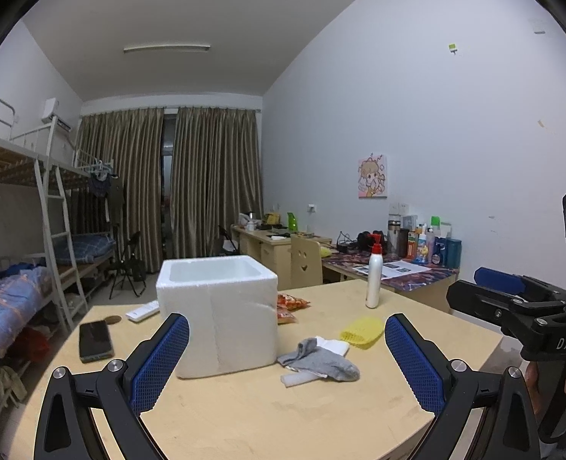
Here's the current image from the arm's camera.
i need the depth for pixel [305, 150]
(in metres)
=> 2.486 m
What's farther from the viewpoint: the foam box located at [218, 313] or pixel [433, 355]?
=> the foam box located at [218, 313]
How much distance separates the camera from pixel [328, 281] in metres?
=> 1.227 m
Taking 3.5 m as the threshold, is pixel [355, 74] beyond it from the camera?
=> nope
